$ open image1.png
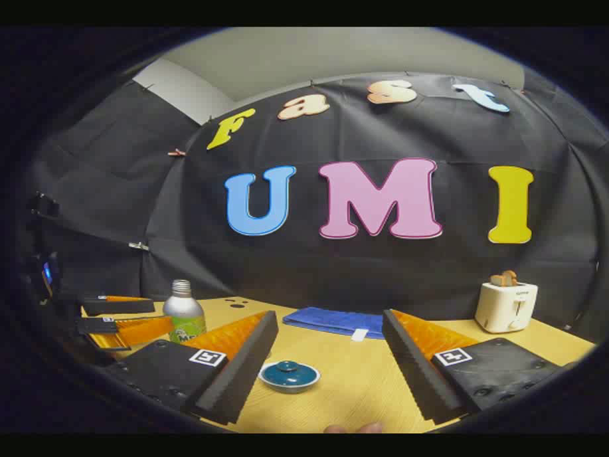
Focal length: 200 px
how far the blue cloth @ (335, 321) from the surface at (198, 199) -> 83.3 cm
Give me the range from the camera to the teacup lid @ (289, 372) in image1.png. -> 19.5 cm
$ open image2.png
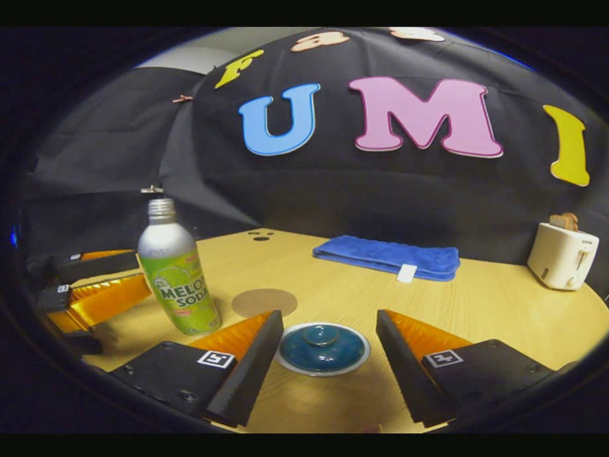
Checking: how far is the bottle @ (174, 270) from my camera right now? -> 15.8 cm
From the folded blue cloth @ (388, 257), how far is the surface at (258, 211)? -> 54.7 cm
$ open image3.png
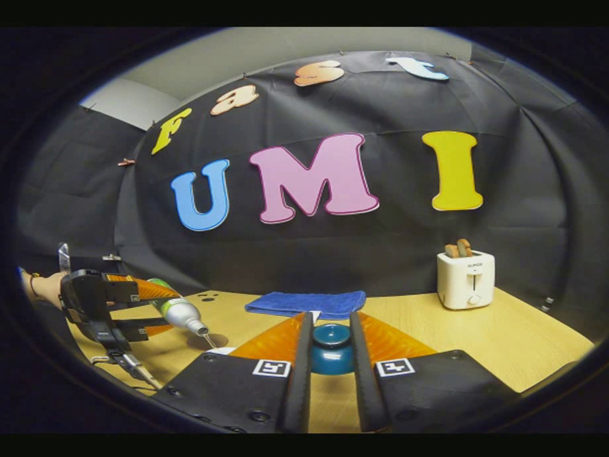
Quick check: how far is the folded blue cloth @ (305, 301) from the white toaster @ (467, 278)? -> 45.8 cm
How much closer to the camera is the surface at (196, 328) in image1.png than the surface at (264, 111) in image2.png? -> 34.8 cm
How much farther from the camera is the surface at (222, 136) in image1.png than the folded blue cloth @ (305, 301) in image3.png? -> 25.9 cm
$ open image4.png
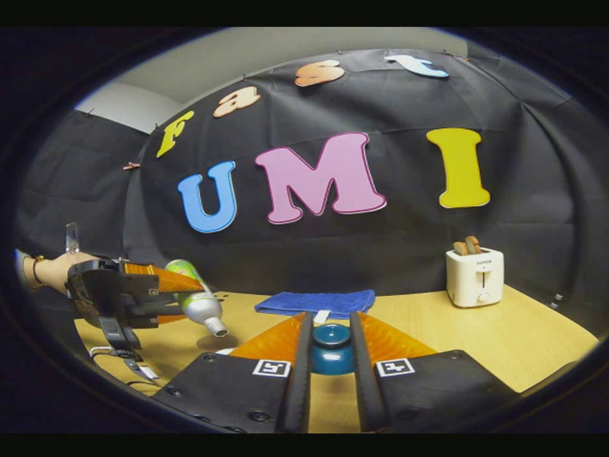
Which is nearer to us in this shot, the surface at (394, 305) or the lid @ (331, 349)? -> the lid @ (331, 349)
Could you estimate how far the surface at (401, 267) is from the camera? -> 50.7 cm
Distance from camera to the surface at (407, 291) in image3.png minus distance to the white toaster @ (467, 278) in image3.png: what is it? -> 21.2 cm
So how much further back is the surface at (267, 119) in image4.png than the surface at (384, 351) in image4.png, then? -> 48.9 cm
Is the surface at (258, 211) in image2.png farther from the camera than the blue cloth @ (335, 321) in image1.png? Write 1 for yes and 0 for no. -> 1
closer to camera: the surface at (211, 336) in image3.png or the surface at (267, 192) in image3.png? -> the surface at (211, 336) in image3.png
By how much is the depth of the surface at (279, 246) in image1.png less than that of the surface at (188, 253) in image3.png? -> 10.6 cm
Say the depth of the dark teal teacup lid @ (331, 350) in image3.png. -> 10.0 cm
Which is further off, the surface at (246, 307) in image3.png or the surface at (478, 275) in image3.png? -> the surface at (246, 307) in image3.png
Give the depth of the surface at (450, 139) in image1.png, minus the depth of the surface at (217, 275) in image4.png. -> -37.9 cm
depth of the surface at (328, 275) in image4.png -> 60.4 cm
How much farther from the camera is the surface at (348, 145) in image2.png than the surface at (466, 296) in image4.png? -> 18.3 cm
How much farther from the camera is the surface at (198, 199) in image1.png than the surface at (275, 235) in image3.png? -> 22.9 cm
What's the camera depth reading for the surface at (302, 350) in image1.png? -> 35.5 cm
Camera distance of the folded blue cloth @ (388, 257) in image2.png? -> 43.0 cm
